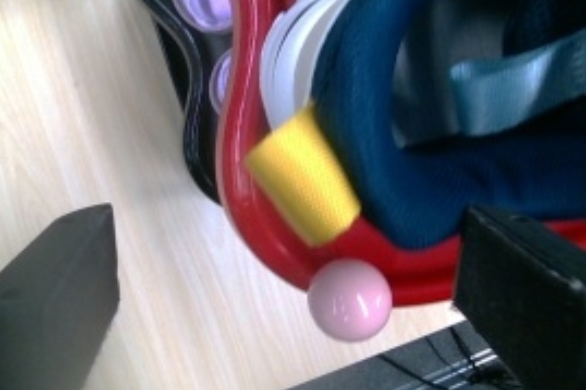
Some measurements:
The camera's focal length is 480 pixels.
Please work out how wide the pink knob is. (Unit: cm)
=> Approximately 3.0 centimeters.
